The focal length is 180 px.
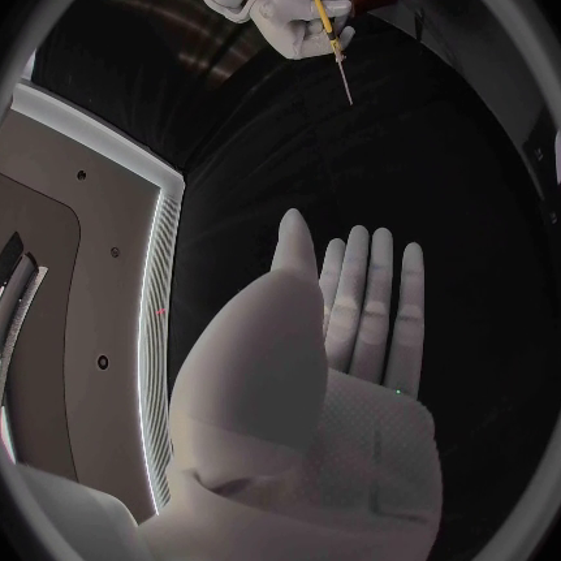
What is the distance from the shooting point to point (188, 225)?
1199mm

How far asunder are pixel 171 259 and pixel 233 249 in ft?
2.466

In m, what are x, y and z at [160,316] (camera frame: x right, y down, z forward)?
(-0.883, 0.218, 1.117)

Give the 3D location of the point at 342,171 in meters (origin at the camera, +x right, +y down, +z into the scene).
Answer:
(0.217, -0.303, 0.544)

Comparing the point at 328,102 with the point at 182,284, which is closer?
the point at 328,102

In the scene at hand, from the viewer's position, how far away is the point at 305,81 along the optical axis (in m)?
0.715

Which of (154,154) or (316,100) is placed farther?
(154,154)

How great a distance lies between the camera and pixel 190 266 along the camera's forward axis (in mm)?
1067

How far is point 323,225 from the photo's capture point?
0.563m

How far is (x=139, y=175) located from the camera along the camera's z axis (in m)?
1.054

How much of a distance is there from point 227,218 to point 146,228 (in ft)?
2.487

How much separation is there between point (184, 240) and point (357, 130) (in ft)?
4.020

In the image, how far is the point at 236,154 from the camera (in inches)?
38.03

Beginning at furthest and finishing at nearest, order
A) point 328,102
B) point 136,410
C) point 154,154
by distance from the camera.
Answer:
point 154,154 > point 136,410 > point 328,102

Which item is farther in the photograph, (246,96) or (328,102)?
(246,96)

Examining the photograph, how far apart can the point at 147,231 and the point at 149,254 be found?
151 mm

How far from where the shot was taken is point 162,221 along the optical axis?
3.922 ft

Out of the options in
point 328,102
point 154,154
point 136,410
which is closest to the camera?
point 328,102

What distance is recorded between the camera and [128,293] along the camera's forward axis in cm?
95.3

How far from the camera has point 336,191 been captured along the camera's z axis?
21.61 inches

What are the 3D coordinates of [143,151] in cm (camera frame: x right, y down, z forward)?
(-115.0, -86.4, 106.8)

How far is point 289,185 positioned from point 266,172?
0.175 metres

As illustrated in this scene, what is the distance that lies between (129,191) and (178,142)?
20.26 inches
